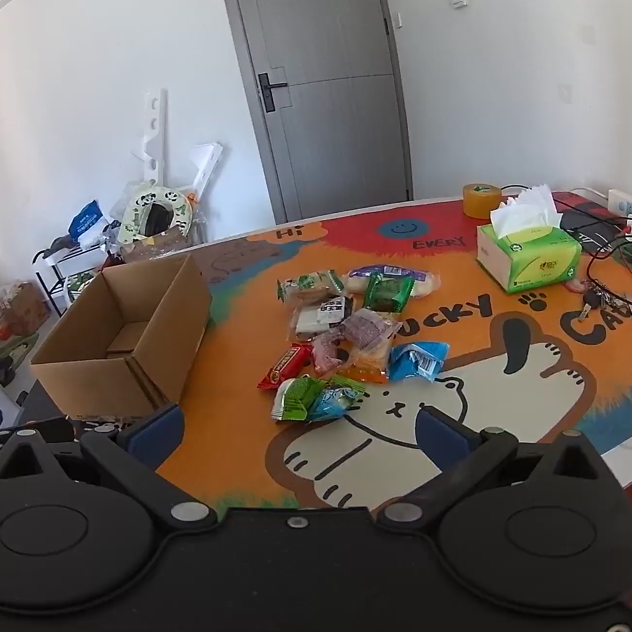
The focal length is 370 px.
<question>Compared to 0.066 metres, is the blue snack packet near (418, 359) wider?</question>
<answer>no</answer>
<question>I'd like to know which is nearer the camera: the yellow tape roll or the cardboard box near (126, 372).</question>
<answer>The cardboard box is the nearer one.</answer>
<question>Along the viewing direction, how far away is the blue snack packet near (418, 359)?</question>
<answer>Roughly 0.332 metres from the viewpoint.</answer>
